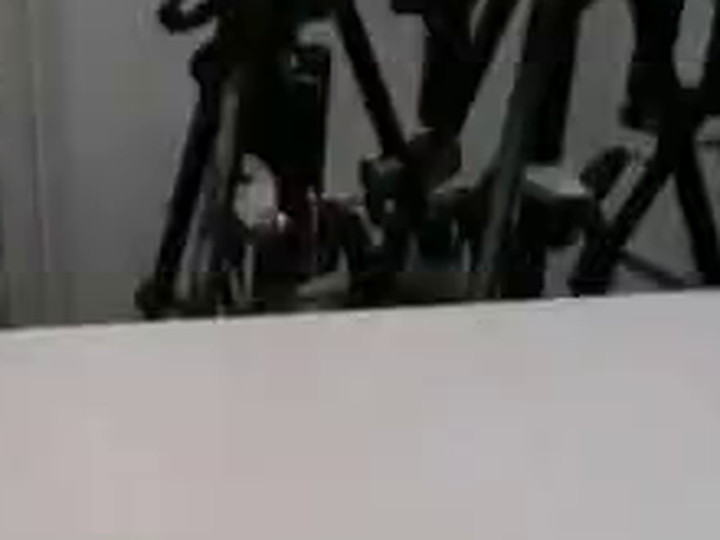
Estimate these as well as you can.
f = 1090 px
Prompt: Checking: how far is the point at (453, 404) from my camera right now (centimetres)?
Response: 39.1 cm

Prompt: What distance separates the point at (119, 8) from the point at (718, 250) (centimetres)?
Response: 72.6 cm

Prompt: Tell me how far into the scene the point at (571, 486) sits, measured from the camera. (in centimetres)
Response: 34.6 cm

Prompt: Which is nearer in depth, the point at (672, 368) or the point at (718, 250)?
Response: The point at (672, 368)

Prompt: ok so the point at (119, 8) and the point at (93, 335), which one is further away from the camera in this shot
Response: The point at (119, 8)

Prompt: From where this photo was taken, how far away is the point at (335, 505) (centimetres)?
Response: 32.7 cm

